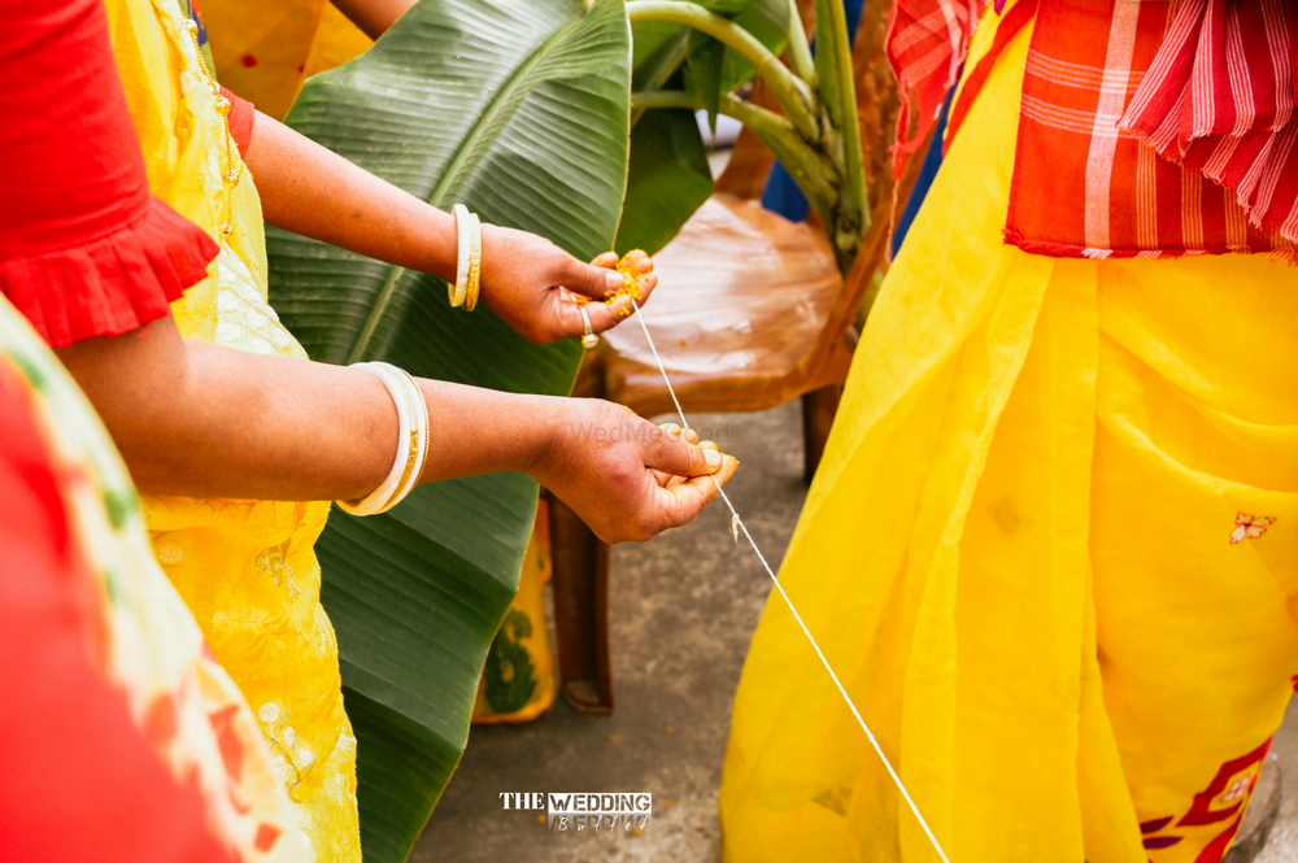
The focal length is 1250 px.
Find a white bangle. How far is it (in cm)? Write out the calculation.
Location: (405, 441)
Opposite edges: (387, 510), (406, 374)
Span in the image = √((406 − 387)² + (510 − 374)²) = 137 px
True span ≈ 6.1 cm
Distance from the camera = focal length × true span ÷ span in the image = 1250 × 6.1 ÷ 137 = 55.7 cm
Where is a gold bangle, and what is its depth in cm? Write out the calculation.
Location: (462, 256)
Opposite edges: (457, 308), (464, 205)
Span in the image = √((464 − 457)² + (308 − 205)²) = 103 px
True span ≈ 6.2 cm
Distance from the camera = focal length × true span ÷ span in the image = 1250 × 6.2 ÷ 103 = 75.2 cm
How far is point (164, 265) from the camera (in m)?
0.47
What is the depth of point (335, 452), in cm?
53.1
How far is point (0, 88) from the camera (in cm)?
42.8
